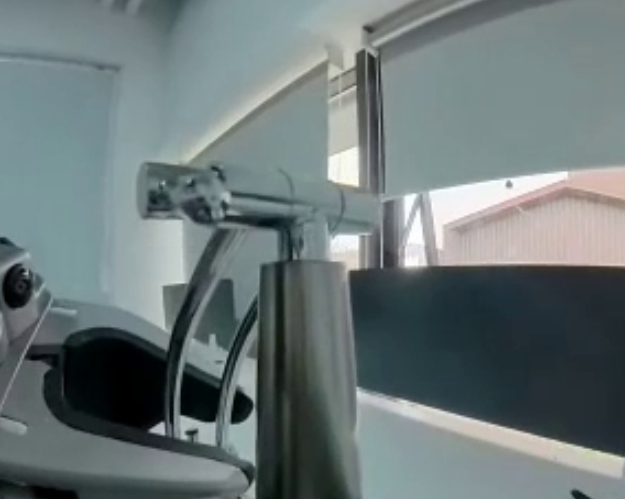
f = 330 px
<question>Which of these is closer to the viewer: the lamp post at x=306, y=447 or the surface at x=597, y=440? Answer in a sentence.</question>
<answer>From the camera's viewpoint, the closer of the lamp post at x=306, y=447 and the surface at x=597, y=440 is the lamp post at x=306, y=447.</answer>
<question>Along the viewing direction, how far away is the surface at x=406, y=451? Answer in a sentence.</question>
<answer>From the lens, the surface at x=406, y=451 is about 385 millimeters away.</answer>
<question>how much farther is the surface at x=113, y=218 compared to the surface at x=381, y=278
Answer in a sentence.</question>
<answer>The distance from the camera to the surface at x=113, y=218 exceeds that to the surface at x=381, y=278 by 1177 millimeters.</answer>
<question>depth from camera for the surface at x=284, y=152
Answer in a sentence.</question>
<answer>The z-distance from the camera to the surface at x=284, y=152 is 1209 millimeters.</answer>
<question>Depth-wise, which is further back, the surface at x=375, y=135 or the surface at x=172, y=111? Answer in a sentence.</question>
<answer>From the camera's viewpoint, the farther of the surface at x=375, y=135 and the surface at x=172, y=111 is the surface at x=172, y=111.</answer>
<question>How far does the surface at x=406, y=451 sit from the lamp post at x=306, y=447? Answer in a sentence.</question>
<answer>A string stretched from the lamp post at x=306, y=447 to the surface at x=406, y=451 would measure 415 millimeters.</answer>
